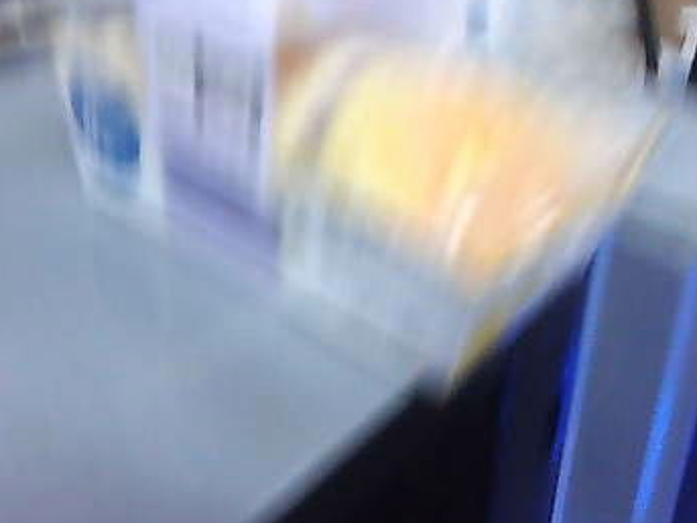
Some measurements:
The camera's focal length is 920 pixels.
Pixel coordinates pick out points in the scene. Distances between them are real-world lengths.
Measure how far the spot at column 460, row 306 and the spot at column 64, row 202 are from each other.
11.5 centimetres

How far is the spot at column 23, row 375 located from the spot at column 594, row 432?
17.9 centimetres

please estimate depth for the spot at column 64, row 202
23.5 centimetres

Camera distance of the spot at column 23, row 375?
18.4 centimetres

